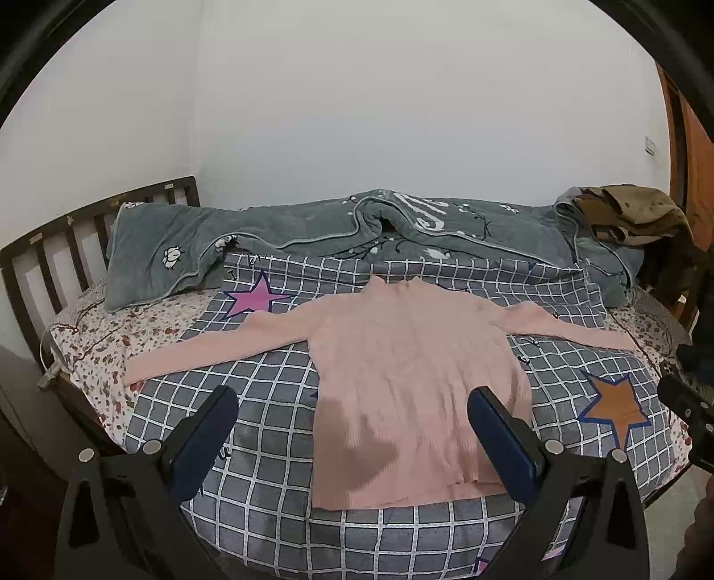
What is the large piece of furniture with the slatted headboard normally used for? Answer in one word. Sleeping
Looking at this photo, what's the depth of the surface at (487,193)? 92.0 centimetres or so.
In this image, is the checked blanket at (268,428) over 80 centimetres away from the camera? nope
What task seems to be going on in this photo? A gripper seems to be about to fold a pink sweater laid flat on a bed.
Next, the distance between the checked blanket at (268,428) and the surface at (206,164). The distance is about 121.9 centimetres.
Which is closer to the camera if you compare the surface at (540,154) and the pink sweater at (415,379)? The pink sweater at (415,379), I think.
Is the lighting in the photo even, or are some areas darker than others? Uneven, with darker edges and corners
